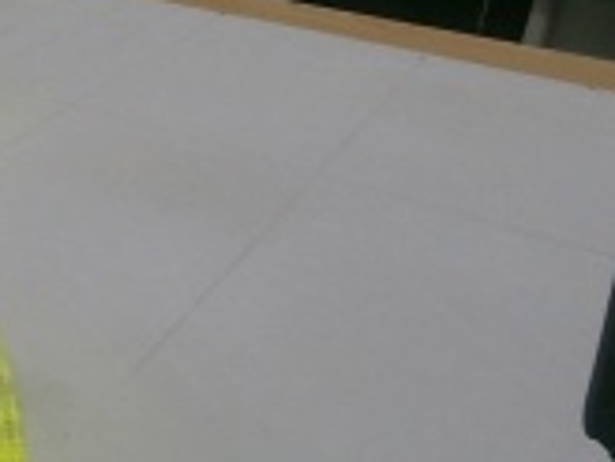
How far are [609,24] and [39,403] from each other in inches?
62.97

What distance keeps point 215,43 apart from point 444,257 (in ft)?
0.674

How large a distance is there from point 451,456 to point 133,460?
80 millimetres

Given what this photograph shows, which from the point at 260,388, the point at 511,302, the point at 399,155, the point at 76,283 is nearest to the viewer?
the point at 260,388

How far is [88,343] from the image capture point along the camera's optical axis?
229mm

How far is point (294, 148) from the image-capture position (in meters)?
0.345

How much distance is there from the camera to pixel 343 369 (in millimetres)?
237

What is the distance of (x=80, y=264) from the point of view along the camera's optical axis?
0.261 meters

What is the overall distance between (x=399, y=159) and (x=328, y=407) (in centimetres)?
14.7

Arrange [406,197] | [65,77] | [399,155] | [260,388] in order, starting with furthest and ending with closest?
[65,77]
[399,155]
[406,197]
[260,388]

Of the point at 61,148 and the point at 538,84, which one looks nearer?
the point at 61,148

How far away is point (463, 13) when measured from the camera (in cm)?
170.0

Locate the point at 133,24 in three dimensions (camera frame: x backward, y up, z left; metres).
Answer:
(-0.454, 0.117, 0.098)

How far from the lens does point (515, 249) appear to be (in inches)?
11.82

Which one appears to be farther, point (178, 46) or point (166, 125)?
point (178, 46)

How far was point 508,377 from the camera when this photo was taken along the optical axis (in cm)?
24.4

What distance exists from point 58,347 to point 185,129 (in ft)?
0.484

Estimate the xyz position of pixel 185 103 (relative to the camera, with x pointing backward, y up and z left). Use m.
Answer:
(-0.372, 0.058, 0.056)

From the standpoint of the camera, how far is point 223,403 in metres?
0.218

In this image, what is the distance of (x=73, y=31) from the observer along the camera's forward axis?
436mm

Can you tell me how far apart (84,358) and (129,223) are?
72 millimetres

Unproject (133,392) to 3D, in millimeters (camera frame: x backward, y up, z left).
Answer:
(-216, -44, 47)

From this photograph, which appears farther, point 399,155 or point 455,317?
point 399,155
